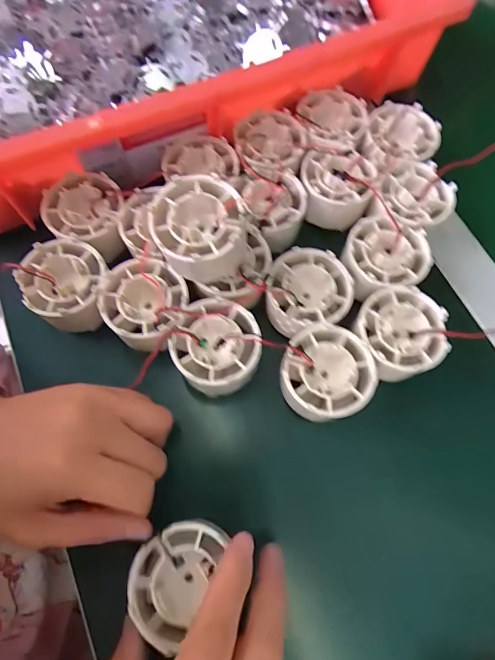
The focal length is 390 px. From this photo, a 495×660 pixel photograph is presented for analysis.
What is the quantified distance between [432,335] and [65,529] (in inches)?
8.76

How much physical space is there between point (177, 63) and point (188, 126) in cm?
11.3

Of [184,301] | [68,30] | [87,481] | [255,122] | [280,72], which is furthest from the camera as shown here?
[68,30]

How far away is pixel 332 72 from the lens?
11.06 inches

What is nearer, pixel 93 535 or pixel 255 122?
pixel 93 535

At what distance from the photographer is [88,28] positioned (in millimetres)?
360

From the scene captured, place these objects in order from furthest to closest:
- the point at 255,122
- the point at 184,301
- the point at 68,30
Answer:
1. the point at 68,30
2. the point at 255,122
3. the point at 184,301

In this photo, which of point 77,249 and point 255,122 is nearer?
point 77,249

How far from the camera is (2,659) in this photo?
0.808ft

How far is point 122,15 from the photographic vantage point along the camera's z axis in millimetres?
369

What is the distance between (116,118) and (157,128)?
0.029 m

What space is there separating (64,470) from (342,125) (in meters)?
0.286

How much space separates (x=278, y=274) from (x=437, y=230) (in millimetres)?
119

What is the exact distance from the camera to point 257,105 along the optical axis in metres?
0.277

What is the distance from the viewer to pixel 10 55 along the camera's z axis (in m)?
0.327

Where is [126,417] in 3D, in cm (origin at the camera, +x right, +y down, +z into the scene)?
(-6.4, 4.6, 20.5)

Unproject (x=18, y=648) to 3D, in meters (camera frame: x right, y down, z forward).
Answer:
(-0.148, 0.206, 0.254)

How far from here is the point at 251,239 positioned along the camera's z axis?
255mm

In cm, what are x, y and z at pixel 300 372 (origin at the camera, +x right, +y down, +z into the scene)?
(3.1, 2.5, 22.6)

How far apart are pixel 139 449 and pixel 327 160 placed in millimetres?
223

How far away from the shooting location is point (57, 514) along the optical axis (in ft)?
0.614

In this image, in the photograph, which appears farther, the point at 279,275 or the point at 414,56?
the point at 414,56

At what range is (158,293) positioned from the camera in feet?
0.808
